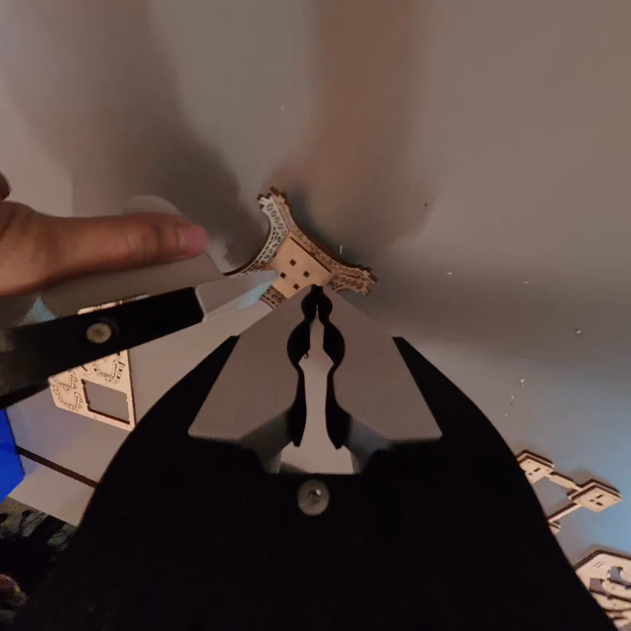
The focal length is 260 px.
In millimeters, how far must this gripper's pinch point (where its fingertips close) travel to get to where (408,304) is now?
63

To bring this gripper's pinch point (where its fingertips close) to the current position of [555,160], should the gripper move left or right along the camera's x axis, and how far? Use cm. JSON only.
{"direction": "right", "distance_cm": 11.5}

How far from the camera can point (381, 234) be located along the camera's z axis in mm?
155

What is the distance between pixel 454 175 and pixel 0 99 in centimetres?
26.3

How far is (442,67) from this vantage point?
0.389 ft

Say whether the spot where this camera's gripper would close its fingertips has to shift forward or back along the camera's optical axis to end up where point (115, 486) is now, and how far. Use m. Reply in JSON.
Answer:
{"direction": "back", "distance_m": 0.098}

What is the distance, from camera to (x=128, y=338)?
0.09 meters

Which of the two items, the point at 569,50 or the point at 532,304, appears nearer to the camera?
the point at 569,50

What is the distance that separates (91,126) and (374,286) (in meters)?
0.19

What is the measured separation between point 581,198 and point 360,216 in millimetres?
108

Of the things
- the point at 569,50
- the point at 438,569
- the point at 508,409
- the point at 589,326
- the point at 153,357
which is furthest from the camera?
the point at 153,357

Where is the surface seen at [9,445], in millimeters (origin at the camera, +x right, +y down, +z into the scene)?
(-384, 163, 332)

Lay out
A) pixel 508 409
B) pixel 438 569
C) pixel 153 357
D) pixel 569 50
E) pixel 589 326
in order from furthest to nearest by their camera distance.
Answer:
pixel 153 357 > pixel 508 409 > pixel 589 326 > pixel 569 50 > pixel 438 569

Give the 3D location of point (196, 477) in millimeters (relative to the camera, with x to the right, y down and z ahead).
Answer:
(-25, 34, 56)

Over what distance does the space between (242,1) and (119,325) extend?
0.15 metres

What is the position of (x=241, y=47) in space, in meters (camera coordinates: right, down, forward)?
(-0.035, -0.129, 0.127)

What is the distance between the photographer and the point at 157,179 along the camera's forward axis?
0.531 feet

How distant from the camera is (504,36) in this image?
0.11 metres

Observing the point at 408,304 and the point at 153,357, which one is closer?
the point at 408,304

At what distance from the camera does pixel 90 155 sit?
16.2cm

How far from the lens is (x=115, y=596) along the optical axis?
3.9 cm

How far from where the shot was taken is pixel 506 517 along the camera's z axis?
0.05 metres

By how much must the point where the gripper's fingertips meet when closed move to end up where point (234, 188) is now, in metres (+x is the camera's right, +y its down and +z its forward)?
(-0.048, -0.061, 0.004)

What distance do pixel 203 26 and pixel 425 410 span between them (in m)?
0.19

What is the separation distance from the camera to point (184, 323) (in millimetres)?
102

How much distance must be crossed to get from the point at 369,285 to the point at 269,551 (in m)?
0.12

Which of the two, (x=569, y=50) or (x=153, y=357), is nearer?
(x=569, y=50)
